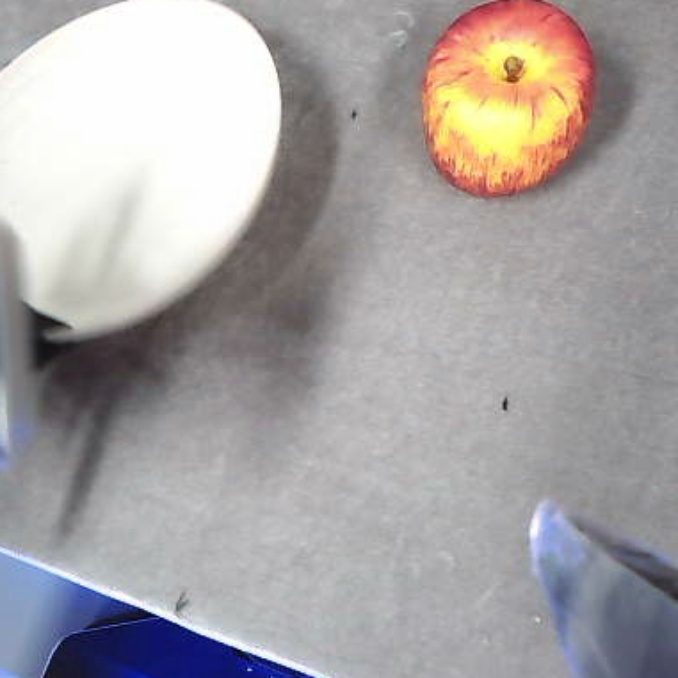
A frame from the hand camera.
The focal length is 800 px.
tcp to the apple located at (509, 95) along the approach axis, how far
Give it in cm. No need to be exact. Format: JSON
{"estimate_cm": 21}
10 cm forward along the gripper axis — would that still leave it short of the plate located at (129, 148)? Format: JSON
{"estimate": true}
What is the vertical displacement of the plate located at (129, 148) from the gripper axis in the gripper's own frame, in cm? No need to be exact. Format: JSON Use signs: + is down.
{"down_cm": -3}
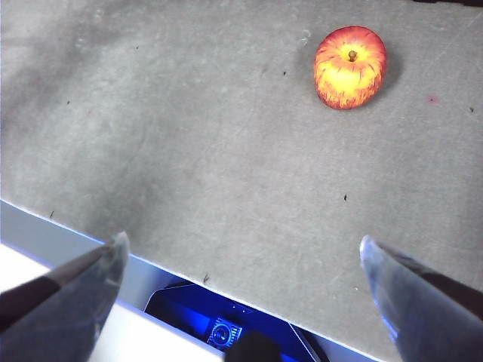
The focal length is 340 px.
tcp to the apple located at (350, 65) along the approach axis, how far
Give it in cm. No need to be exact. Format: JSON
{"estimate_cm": 21}
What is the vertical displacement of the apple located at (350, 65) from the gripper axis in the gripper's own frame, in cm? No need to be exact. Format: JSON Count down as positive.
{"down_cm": -6}
